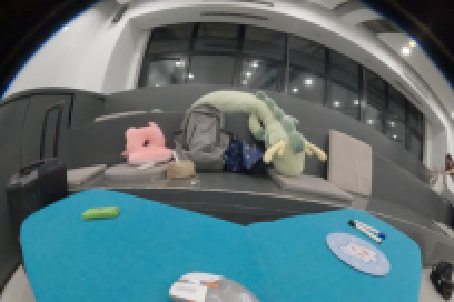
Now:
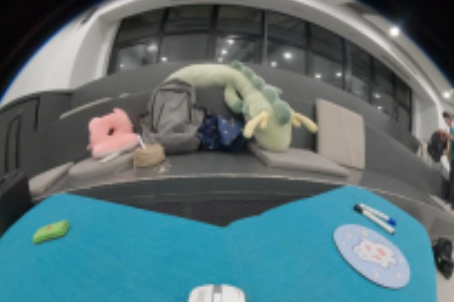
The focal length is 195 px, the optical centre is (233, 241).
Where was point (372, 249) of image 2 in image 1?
[357, 250]
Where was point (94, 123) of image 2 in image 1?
[131, 132]
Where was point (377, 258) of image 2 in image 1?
[360, 256]
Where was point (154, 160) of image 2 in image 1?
[186, 174]
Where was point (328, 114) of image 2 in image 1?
[339, 144]
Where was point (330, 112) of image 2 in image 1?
[341, 142]
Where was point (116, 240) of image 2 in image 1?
[165, 225]
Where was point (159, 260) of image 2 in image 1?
[200, 239]
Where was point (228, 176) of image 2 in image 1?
[248, 193]
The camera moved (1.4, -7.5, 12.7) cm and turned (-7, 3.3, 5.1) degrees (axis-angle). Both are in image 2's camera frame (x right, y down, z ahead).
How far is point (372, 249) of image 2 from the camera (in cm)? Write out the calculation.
Match in image 1: (357, 250)
Lens distortion: too large to triangulate
Depth ≈ 32.1 cm
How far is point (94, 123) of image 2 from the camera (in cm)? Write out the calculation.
Match in image 1: (131, 132)
Lens distortion: too large to triangulate
Depth ≈ 69.3 cm
